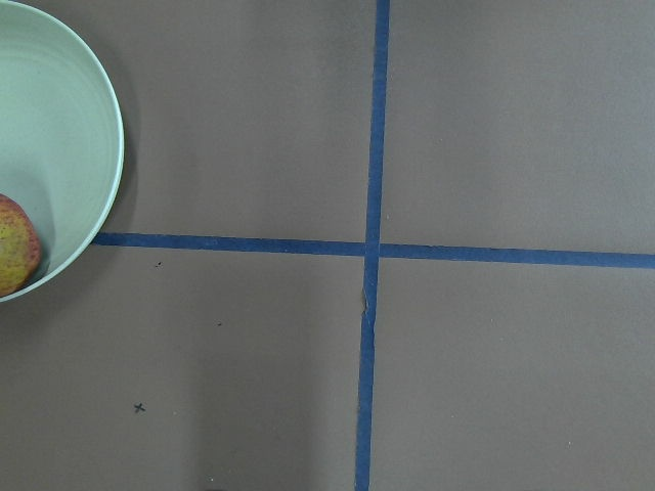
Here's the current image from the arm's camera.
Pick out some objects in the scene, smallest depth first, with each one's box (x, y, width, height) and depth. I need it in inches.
red and yellow fruit: [0, 194, 41, 103]; 12.7 in
light green bowl: [0, 0, 124, 302]; 14.3 in

